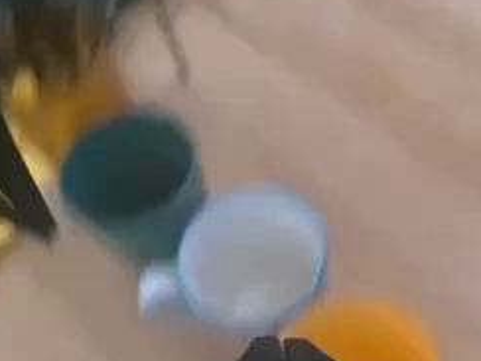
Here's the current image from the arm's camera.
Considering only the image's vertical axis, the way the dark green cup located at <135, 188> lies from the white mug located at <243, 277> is up.
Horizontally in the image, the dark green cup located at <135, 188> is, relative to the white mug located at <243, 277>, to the left.
